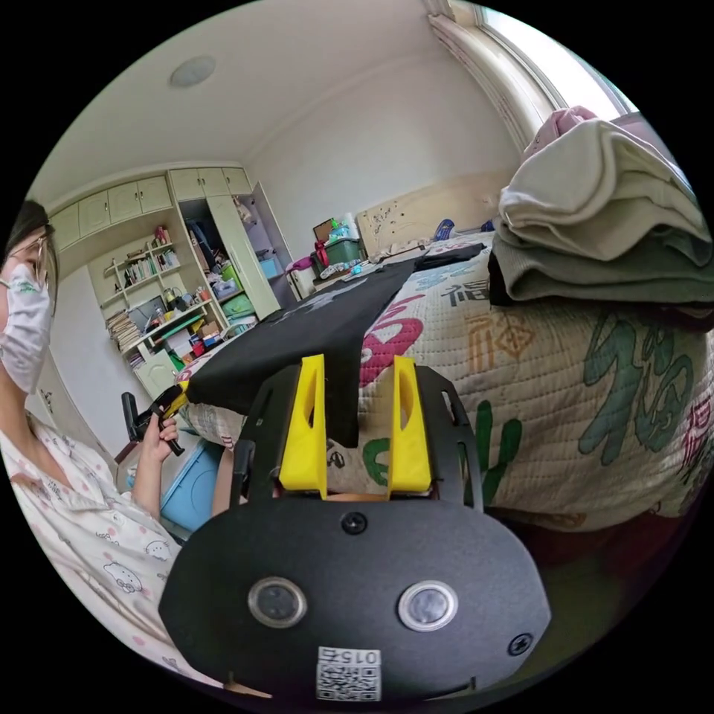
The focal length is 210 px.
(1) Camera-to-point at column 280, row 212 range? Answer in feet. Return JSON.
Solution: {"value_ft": 9.0}
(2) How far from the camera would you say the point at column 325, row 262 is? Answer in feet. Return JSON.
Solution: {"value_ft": 8.4}
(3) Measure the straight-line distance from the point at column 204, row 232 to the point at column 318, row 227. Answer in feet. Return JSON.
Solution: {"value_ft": 5.7}
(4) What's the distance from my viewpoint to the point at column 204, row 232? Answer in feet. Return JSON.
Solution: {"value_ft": 7.4}
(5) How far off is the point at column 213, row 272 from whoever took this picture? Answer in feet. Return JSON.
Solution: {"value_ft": 8.0}
